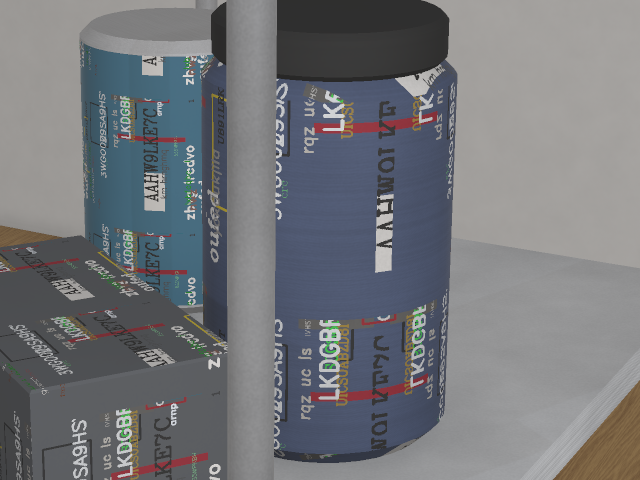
need distance the jar at (348, 221) to the spot at pixel (170, 466)
Measure in centimetres. Answer: 10.0
need distance the spot at pixel (379, 377) to the spot at pixel (513, 215)
Measure in centimetres. Answer: 295.6
need distance the spot at pixel (526, 5) to the spot at pixel (191, 308)
Measure in centimetres. Answer: 273.9
need distance the spot at pixel (252, 309) to the spot at pixel (5, 11)
Measure in centimetres. Answer: 367.1
